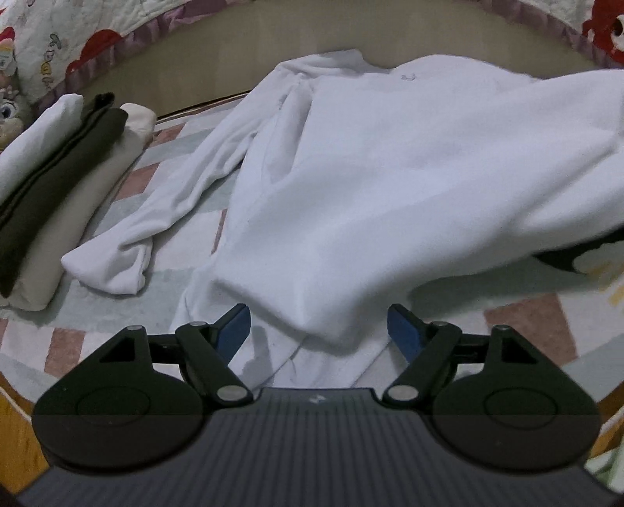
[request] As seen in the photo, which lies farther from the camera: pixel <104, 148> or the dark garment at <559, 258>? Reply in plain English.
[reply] When pixel <104, 148> and the dark garment at <559, 258> are compared by camera distance, the farther is pixel <104, 148>.
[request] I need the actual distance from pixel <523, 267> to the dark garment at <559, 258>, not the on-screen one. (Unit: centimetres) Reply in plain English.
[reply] Pixel <523, 267> and the dark garment at <559, 258> are 3.9 cm apart.
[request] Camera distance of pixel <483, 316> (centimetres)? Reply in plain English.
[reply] The depth of pixel <483, 316> is 16.8 cm.
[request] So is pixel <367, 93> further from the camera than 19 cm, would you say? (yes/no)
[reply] yes
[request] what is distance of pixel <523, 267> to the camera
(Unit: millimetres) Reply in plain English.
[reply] Pixel <523, 267> sits 182 mm from the camera.
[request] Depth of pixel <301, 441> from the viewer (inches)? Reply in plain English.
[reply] The range from the camera to pixel <301, 441> is 1.9 in.
